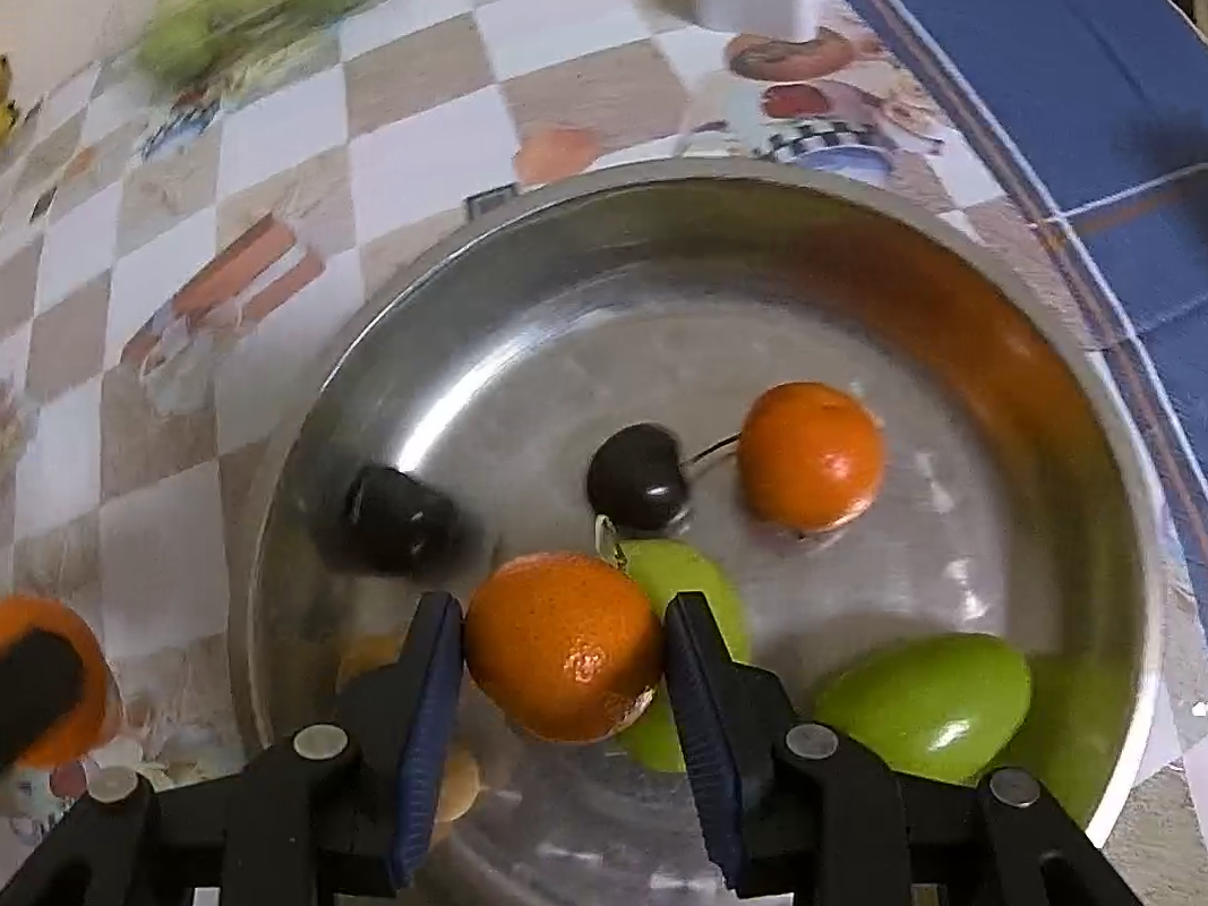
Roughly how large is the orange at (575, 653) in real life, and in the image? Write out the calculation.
Real size ≈ 3.5 cm
Endpoints: (494, 572), (637, 715)
Apparent size = √((637 - 494)² + (715 - 572)²) = 202 px
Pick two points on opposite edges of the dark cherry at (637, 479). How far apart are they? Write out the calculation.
Real size ≈ 2.5 cm
Endpoints: (585, 491), (683, 470)
Apparent size = √((683 - 585)² + (491 - 470)²) = 100 px
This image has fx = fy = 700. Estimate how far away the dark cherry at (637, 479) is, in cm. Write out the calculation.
Depth = focal length · real size / apparent size = 700 · 2.5 / 100 = 17.5 cm
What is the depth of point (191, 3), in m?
0.265
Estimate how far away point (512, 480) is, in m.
0.196
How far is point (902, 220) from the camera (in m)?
0.163
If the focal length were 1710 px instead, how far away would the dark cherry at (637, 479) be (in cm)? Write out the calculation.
Depth = focal length · real size / apparent size = 1710 · 2.5 / 100 = 42.8 cm
